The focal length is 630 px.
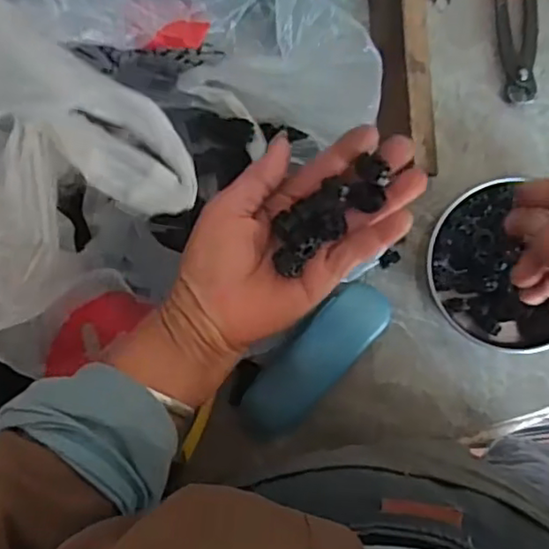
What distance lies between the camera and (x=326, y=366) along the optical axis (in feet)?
1.714

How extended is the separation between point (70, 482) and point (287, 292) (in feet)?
0.502

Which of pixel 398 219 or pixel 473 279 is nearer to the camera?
pixel 398 219

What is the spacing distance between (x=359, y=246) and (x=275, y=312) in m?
0.063

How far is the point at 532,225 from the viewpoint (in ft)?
1.165

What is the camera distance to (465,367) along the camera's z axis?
21.21 inches

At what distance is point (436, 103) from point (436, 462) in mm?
323

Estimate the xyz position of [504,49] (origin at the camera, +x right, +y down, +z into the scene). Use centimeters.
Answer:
(20.2, -19.6, 55.4)

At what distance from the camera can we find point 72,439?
0.306m

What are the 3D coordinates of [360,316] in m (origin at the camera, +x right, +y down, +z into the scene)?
(0.072, 0.035, 0.519)

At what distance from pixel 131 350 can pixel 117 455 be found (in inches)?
2.38

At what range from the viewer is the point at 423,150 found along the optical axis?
53.6cm

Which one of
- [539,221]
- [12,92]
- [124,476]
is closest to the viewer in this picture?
[12,92]

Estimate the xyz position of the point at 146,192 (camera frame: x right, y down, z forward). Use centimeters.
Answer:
(-4.8, -3.1, 23.9)

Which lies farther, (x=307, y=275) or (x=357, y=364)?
(x=357, y=364)

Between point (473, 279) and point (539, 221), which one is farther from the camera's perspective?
point (473, 279)

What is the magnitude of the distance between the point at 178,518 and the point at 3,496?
10.7 cm

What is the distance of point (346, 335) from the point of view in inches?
20.49

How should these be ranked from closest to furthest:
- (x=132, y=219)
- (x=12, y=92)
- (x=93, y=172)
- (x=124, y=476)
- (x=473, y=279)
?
(x=12, y=92), (x=93, y=172), (x=124, y=476), (x=132, y=219), (x=473, y=279)

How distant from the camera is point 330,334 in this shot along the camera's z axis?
0.521m

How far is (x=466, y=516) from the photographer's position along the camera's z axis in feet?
1.016

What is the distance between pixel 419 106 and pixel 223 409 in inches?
12.08

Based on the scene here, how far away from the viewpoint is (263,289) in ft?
1.186
